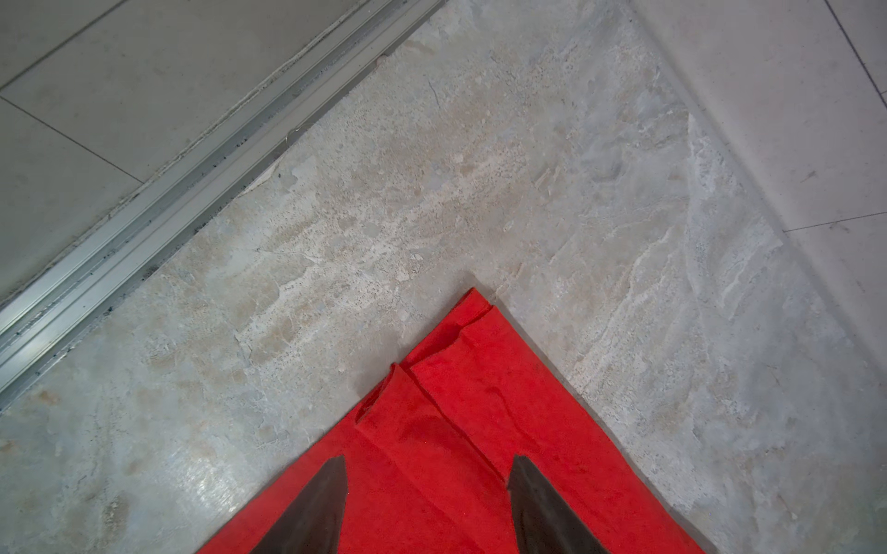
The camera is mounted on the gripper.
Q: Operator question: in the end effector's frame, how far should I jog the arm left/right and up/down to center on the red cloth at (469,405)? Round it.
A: The sideways and vertical offset from the gripper's axis to the red cloth at (469,405) is 0.03 meters to the right and 0.07 meters down.
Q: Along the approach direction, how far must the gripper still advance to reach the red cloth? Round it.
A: Along the tool axis, the red cloth sits beyond the tool tip by 0.10 meters.
